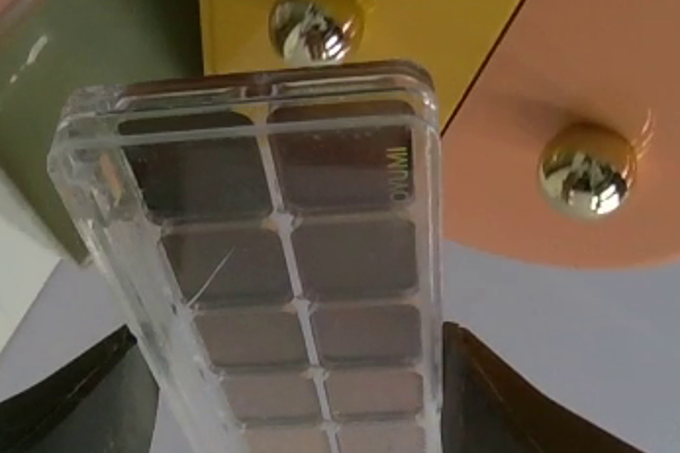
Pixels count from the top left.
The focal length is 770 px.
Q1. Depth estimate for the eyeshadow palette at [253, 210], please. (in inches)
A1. I'd say 4.4 in.

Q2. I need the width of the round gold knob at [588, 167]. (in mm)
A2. Something like 21 mm.

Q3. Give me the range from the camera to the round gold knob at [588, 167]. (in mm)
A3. Maybe 179 mm.

